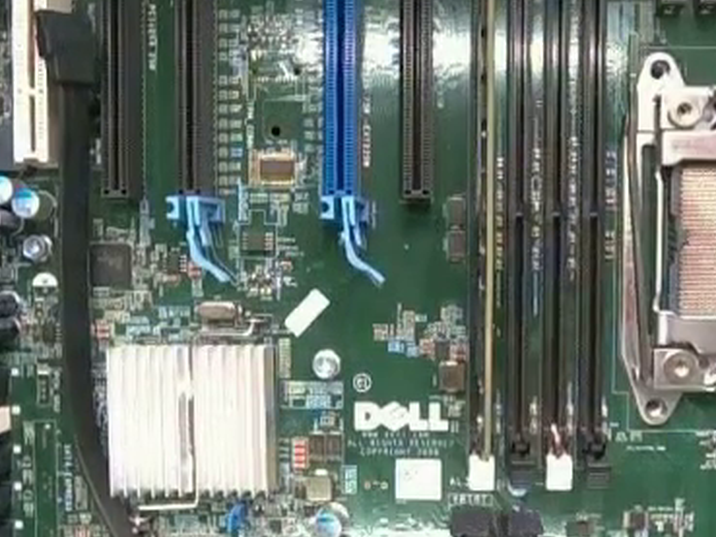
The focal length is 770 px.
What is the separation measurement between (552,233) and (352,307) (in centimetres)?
6.0

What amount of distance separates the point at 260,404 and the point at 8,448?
0.077 metres

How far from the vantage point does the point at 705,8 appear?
0.203 m

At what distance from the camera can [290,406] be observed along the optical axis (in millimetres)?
220

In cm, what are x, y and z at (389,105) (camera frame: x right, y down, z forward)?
(0.9, -4.6, 21.7)

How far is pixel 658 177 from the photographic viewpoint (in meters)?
0.203

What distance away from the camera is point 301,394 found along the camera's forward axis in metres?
0.220

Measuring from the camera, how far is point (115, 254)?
0.226 meters

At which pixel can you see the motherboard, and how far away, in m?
(315, 468), 0.219 m

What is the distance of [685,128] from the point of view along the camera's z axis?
20.1 centimetres

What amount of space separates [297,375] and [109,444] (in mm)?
55

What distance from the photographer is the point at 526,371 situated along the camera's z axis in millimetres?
208

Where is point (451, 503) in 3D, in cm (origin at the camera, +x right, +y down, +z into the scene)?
(2.7, 6.7, 21.4)

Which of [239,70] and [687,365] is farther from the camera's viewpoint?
[239,70]

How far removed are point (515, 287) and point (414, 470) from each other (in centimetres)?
5.9

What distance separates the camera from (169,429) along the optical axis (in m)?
0.215
